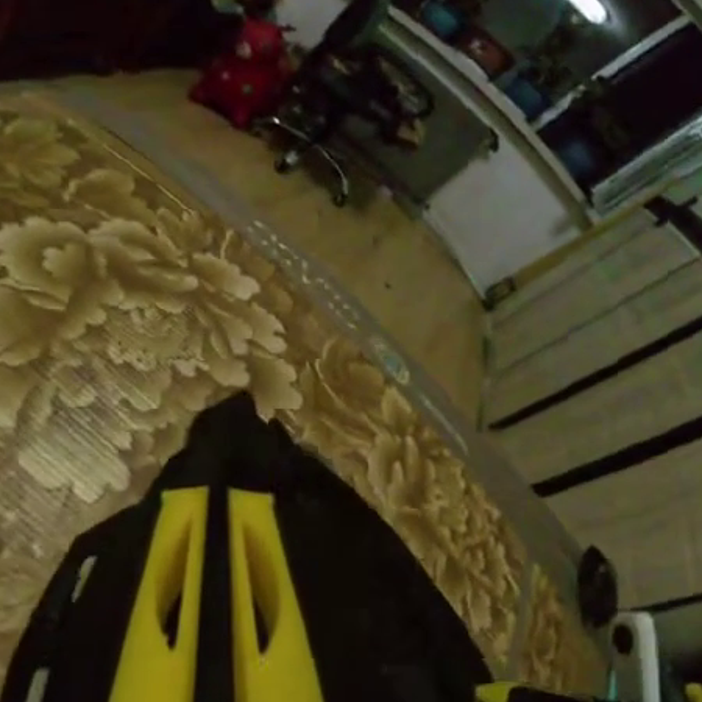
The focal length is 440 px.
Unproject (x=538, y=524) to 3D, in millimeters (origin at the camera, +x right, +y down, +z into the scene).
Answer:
(547, 432, 1150)

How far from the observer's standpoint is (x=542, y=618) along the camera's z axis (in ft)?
3.09

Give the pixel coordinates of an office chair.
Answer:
(345, 72)

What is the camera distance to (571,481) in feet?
6.36

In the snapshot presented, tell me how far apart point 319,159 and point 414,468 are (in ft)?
10.76

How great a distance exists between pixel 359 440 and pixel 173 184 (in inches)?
22.86

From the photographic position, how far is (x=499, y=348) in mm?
3621

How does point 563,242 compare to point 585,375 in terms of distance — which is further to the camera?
point 563,242

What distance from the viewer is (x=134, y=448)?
0.45 meters

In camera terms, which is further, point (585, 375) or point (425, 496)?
point (585, 375)

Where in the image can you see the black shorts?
(367,571)

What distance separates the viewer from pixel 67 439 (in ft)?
1.31

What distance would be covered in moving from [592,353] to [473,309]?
5.092ft

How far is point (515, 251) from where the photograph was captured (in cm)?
446.8

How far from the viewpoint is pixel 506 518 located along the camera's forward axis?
1007mm

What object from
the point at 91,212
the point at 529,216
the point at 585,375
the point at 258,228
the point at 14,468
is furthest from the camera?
the point at 529,216

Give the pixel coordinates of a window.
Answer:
(563, 25)

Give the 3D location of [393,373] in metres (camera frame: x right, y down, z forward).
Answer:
(0.089, 0.044, 0.943)

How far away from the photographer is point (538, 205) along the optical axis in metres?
4.22

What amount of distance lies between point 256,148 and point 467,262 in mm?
2374
